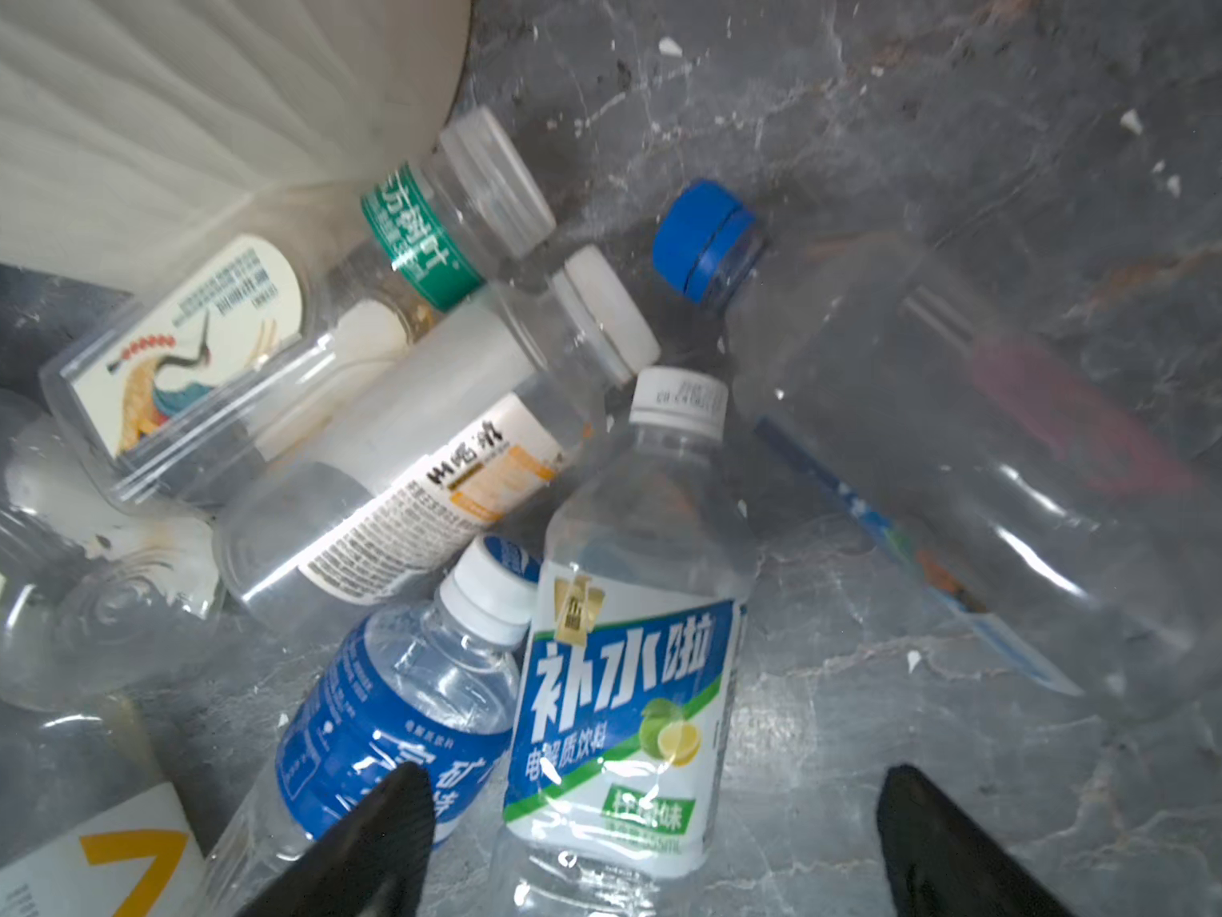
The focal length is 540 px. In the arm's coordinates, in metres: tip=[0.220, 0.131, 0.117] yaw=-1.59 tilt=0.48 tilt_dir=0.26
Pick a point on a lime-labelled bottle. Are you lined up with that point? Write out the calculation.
Lime-labelled bottle: pixel (630, 706)
Where the gripper would land: (678, 680)
Gap right in the picture ~ -0.013 m
Gap up in the picture ~ -0.007 m
Picture right, in the arm's axes = (cos(yaw), sin(yaw)) = (cos(-1.59), sin(-1.59)) = (-0.019, -1.000)
Picture up, in the arm's axes = (-sin(yaw), cos(yaw)) = (1.000, -0.019)
Move = gap right * picture right + gap up * picture up = -0.013 * (-0.019, -1.000) + (-0.007) * (1.000, -0.019) = (-0.007, 0.013) m
Target = tip + move = (0.220, 0.131) + (-0.007, 0.013) = (0.213, 0.144) m
Length of the move = sqrt((-0.007)**2 + 0.013**2) = 0.015 m
Lined up (within 0.02 m)? 0.015 < 0.02, so yes
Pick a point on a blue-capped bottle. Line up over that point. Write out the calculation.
Blue-capped bottle: pixel (962, 465)
Where the gripper would land: (678, 680)
Gap right in the picture ~ 0.071 m
Gap up in the picture ~ 0.053 m
Picture right, in the arm's axes = (cos(yaw), sin(yaw)) = (cos(-1.59), sin(-1.59)) = (-0.019, -1.000)
Picture up, in the arm's axes = (-sin(yaw), cos(yaw)) = (1.000, -0.019)
Move = gap right * picture right + gap up * picture up = 0.071 * (-0.019, -1.000) + 0.053 * (1.000, -0.019) = (0.052, -0.072) m
Target = tip + move = (0.220, 0.131) + (0.052, -0.072) = (0.272, 0.059) m
Length of the move = sqrt(0.052**2 + (-0.072)**2) = 0.089 m
Lined up before moving (within 0.02 m)? 0.089 >= 0.02, so no
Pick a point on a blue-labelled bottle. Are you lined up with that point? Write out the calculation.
Blue-labelled bottle: pixel (389, 714)
Where the gripper would land: (678, 680)
Gap right in the picture ~ -0.082 m
Gap up in the picture ~ -0.013 m
Picture right, in the arm's axes = (cos(yaw), sin(yaw)) = (cos(-1.59), sin(-1.59)) = (-0.019, -1.000)
Picture up, in the arm's axes = (-sin(yaw), cos(yaw)) = (1.000, -0.019)
Move = gap right * picture right + gap up * picture up = -0.082 * (-0.019, -1.000) + (-0.013) * (1.000, -0.019) = (-0.011, 0.082) m
Target = tip + move = (0.220, 0.131) + (-0.011, 0.082) = (0.209, 0.213) m
Length of the move = sqrt((-0.011)**2 + 0.082**2) = 0.083 m
Lined up (within 0.02 m)? 0.083 >= 0.02, so no
